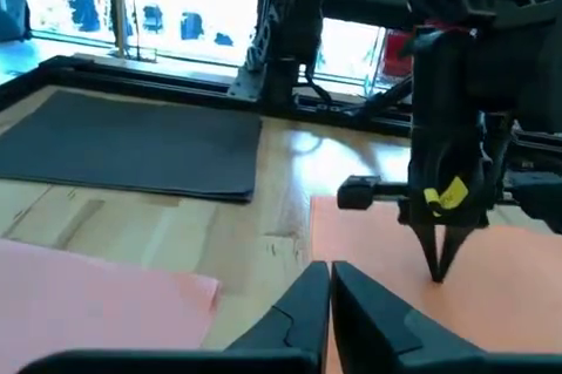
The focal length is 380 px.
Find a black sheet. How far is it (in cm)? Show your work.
Position in the image: (94, 141)
Edges: (6, 132), (256, 157)
Size in the image = √((256 - 6)² + (157 - 132)²) = 251 px
Physical size ≈ 30.4 cm
Distance from the camera = focal length · physical size / size in the image = 380 · 30.4 / 251 = 46.0 cm
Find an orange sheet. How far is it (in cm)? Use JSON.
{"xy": [521, 299], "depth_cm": 36.5}
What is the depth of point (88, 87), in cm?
59.5
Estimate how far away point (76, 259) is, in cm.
31.8
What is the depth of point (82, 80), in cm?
59.1
